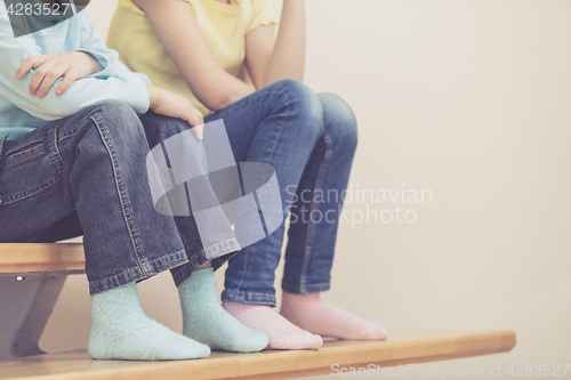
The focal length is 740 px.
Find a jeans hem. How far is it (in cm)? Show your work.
Location: (138, 273)
Opposite edges: (89, 290), (186, 256)
Size in the image = √((186 - 89)² + (290 - 256)²) = 103 px
Physical size ≈ 13.0 cm
Distance = focal length · physical size / size in the image = 740 · 13.0 / 103 = 93.4 cm
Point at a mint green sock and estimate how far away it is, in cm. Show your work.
Location: (134, 331)
Opposite edges: (91, 313), (207, 356)
Size in the image = √((207 - 91)² + (356 - 313)²) = 124 px
Physical size ≈ 15.6 cm
Distance = focal length · physical size / size in the image = 740 · 15.6 / 124 = 93.1 cm
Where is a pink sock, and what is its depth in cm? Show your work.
Location: (328, 318)
Opposite edges: (282, 304), (385, 337)
Size in the image = √((385 - 282)² + (337 - 304)²) = 108 px
Physical size ≈ 18.0 cm
Distance = focal length · physical size / size in the image = 740 · 18.0 / 108 = 123.3 cm
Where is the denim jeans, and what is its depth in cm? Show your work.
Location: (300, 178)
Opposite edges: (273, 304), (298, 82)
Size in the image = √((298 - 273)² + (304 - 82)²) = 223 px
Physical size ≈ 35.5 cm
Distance = focal length · physical size / size in the image = 740 · 35.5 / 223 = 117.8 cm
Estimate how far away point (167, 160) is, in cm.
101.6
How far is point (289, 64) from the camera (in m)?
1.39
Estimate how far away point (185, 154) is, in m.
1.02
